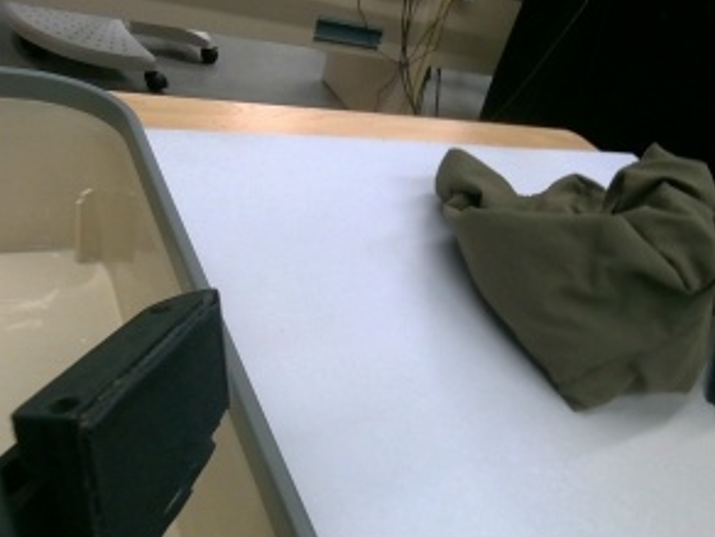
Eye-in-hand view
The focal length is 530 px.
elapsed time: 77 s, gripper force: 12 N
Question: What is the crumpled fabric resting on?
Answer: The white tabletop with a wooden edge.

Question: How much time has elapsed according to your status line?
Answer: The elapsed time is 77 seconds.

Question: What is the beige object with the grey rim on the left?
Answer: It is an open plastic bin or tub.

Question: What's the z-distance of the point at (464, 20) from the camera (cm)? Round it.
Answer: approximately 166 centimetres

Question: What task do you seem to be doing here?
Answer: I seem to be handling a piece of cloth, perhaps moving it to or from a bin.

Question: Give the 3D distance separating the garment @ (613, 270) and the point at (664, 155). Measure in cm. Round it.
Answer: approximately 9 centimetres

